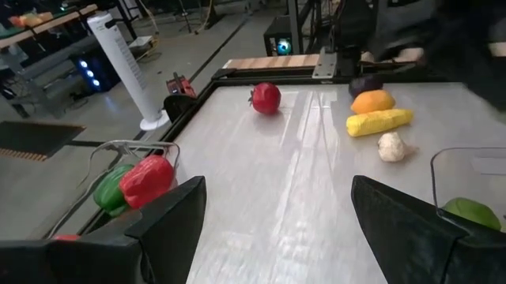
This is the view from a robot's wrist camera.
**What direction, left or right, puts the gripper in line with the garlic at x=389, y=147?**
right

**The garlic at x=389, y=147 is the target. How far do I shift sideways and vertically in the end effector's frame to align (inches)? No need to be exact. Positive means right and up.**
8, -3

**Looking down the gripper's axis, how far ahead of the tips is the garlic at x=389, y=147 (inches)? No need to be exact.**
11

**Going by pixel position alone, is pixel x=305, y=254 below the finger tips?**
yes

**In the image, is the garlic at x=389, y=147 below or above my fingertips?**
above

